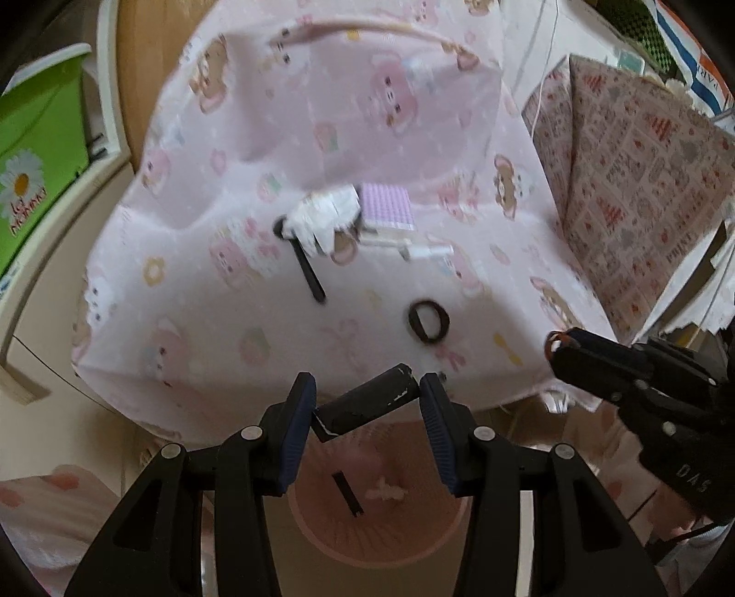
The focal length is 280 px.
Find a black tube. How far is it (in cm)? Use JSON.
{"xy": [367, 406], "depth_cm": 11.5}
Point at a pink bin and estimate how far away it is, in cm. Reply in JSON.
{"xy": [377, 541], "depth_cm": 33.3}
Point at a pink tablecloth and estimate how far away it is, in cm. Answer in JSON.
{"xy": [220, 348], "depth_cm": 17.8}
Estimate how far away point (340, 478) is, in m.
0.483
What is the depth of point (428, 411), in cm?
10.1
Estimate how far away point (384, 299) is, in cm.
22.6
